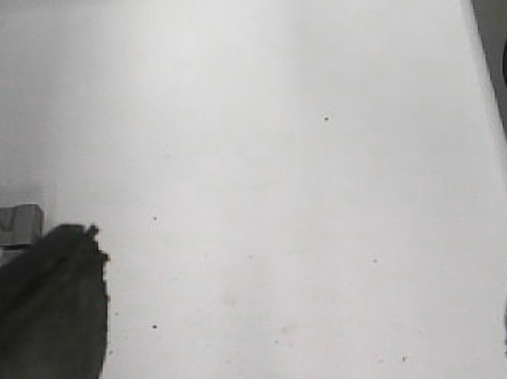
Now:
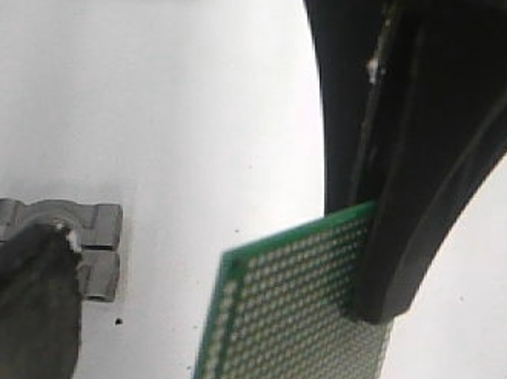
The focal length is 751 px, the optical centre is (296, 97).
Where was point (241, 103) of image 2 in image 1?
[158, 95]
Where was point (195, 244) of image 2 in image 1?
[115, 235]
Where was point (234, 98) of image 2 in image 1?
[150, 91]
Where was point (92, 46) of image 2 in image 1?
[12, 56]
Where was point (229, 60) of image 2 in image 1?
[145, 55]
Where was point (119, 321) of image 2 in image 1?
hidden
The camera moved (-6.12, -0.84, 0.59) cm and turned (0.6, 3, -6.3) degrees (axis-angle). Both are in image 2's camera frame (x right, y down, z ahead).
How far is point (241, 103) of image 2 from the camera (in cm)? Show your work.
Match in image 1: (158, 95)
Lens distortion: small
With the camera's turn undone = (158, 95) rotated by (-0.6, -3, 6.3) degrees = (118, 85)
Disparity in x = 118 - 241 = -123 px
Pixels from centre = 118 - 296 = -178 px
Depth = (focal length · move right - pixels from centre · move ahead) / disparity = (751 · (-6.12) - (-178) · 0.59) / (-123) = (-4596.12 - (-105.02)) / (-123) = -4491.1 / (-123) = 36.5 cm
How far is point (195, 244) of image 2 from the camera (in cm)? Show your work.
Match in image 1: (115, 235)
Lens distortion: small
With the camera's turn undone = (115, 235) rotated by (-0.6, -3, 6.3) degrees = (58, 222)
Disparity in x = 58 - 195 = -137 px
Pixels from centre = 58 - 296 = -238 px
Depth = (focal length · move right - pixels from centre · move ahead) / disparity = (751 · (-6.12) - (-238) · 0.59) / (-137) = (-4596.12 - (-140.42)) / (-137) = -4455.7 / (-137) = 32.5 cm
